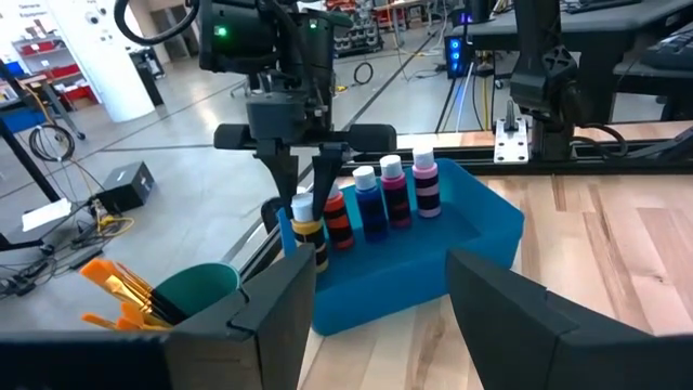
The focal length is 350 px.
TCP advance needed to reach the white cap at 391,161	0.345 m
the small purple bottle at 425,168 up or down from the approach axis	down
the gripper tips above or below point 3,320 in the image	above
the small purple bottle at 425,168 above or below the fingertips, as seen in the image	above
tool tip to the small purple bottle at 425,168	0.369 m
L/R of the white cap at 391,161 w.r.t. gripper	right
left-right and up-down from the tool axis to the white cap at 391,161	0.042 m right, 0.055 m down
